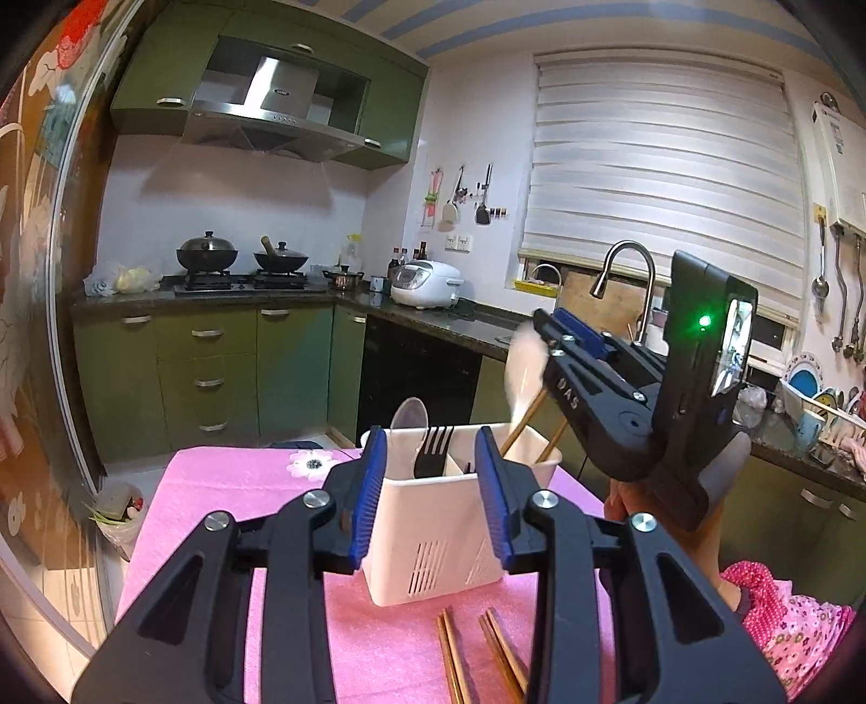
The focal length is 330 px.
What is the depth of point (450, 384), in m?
1.115
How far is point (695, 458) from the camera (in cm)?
10.2
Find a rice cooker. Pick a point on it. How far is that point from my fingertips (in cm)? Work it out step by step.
Where the fingertips would meet: pixel (429, 442), depth ≈ 13.1 cm
Rice cooker: pixel (422, 282), depth ≈ 140.0 cm
Ahead = object depth - fingertip depth = 140.0 - 13.1 = 126.9 cm
Right of the fingertips ≈ -3.3 cm
Down from the fingertips ≈ -34.6 cm
Total distance = √(ahead² + right² + down²) = √(126.9² + (-3.3)² + (-34.6)²) = 131.6 cm
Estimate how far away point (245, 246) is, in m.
1.625
